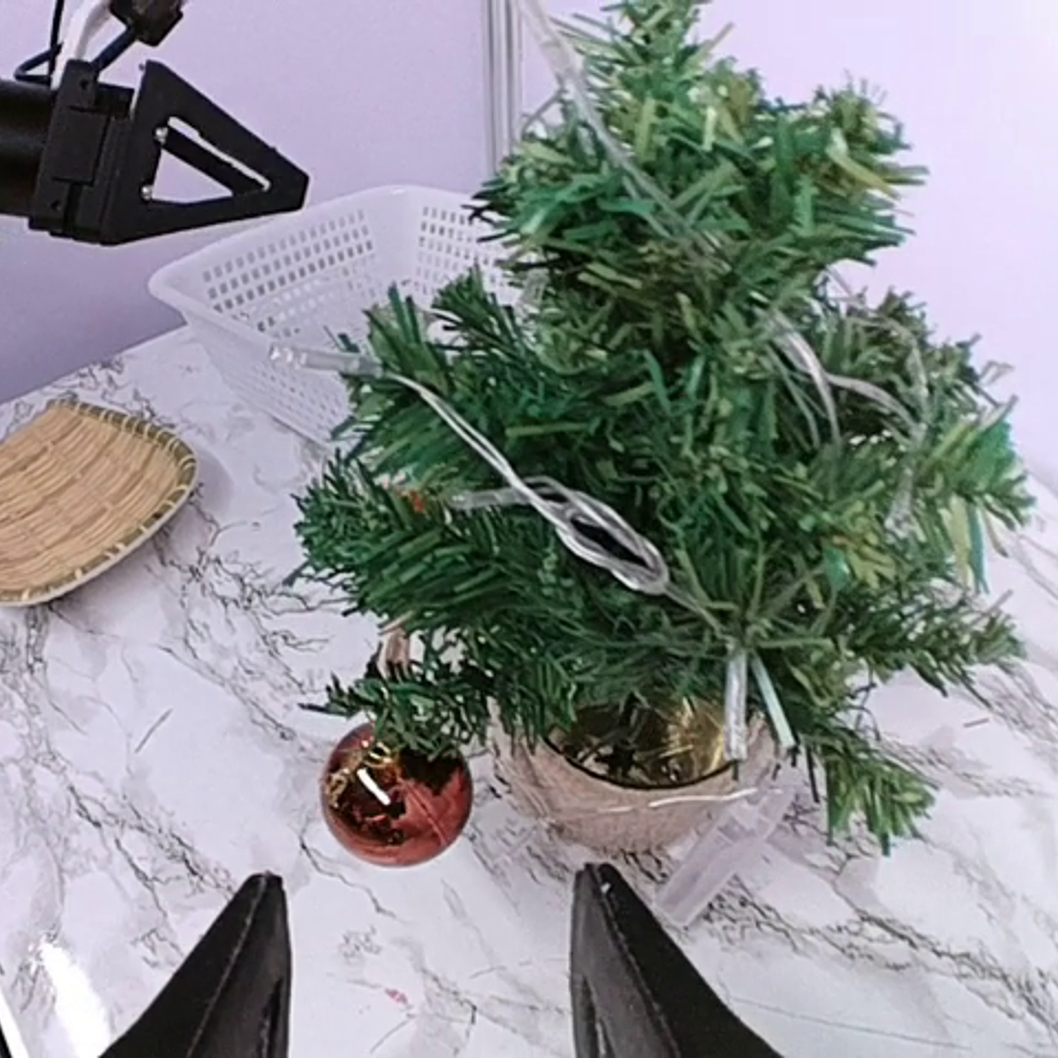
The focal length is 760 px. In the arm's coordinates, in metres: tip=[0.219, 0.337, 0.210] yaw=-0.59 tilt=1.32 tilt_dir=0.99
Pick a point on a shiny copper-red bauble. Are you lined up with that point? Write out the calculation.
Shiny copper-red bauble: pixel (393, 805)
Spot straight below the gripper: below the image
Gap right in the image: about -0.013 m
Gap up in the image: about 0.067 m
Image right, in the arm's axes = (cos(yaw), sin(yaw)) = (cos(-0.59), sin(-0.59)) = (0.831, -0.556)
Image up, in the arm's axes = (-sin(yaw), cos(yaw)) = (0.556, 0.831)
Move = gap right * image right + gap up * image up = -0.013 * (0.831, -0.556) + 0.067 * (0.556, 0.831) = (0.026, 0.063) m
New position = tip + move = (0.219, 0.337) + (0.026, 0.063) = (0.245, 0.400) m
Distance to move = sqrt(0.026^2 + 0.063^2) = 0.068 m
Lined up (within 0.02 m)? 0.068 >= 0.02, so no
